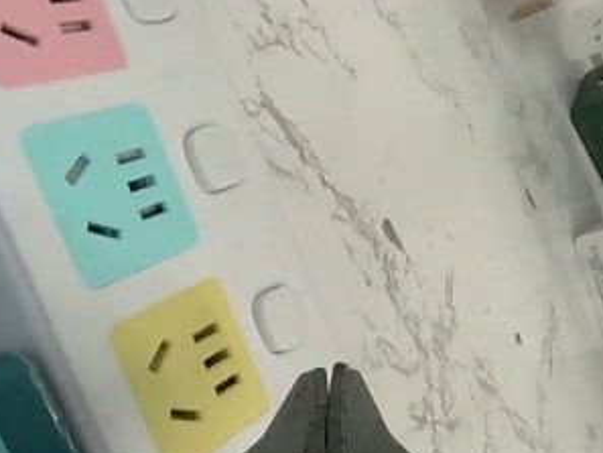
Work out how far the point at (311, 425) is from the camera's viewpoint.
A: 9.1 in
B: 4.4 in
B
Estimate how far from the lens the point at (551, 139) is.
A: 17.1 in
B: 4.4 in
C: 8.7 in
A
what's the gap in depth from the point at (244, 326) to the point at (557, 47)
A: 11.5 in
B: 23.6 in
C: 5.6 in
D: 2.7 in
A
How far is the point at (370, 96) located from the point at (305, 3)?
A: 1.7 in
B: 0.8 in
A
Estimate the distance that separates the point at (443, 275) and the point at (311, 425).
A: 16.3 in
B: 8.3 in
B
